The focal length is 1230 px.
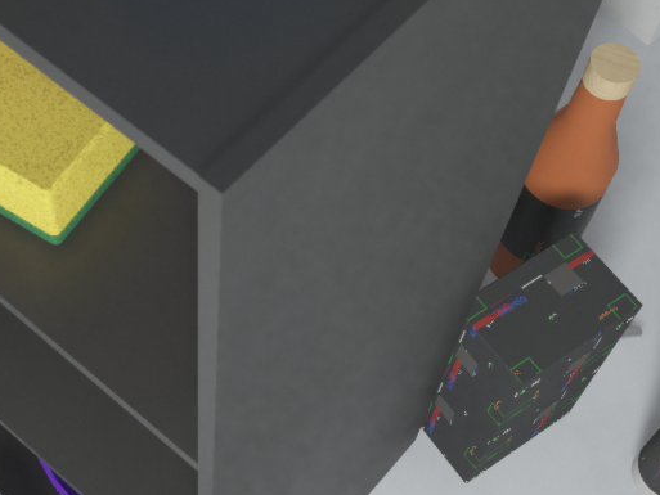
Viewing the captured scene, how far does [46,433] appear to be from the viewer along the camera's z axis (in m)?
0.630

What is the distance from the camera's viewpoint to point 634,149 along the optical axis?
999 mm

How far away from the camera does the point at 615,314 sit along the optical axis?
2.388 feet

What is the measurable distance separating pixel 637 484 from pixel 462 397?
161 millimetres

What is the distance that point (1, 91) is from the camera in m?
0.463

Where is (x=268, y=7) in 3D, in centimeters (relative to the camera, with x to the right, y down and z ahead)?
(-1.5, -5.9, 30.0)

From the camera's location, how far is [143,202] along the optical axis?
48.7 centimetres

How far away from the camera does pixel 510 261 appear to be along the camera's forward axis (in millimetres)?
900

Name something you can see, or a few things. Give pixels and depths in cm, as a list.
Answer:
- box (526, 354): 70.9 cm

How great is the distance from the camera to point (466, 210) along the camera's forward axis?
1.653ft

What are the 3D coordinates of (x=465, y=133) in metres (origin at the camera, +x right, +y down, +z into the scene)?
(0.046, -0.039, 0.421)

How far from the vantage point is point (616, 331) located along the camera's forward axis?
0.747 m
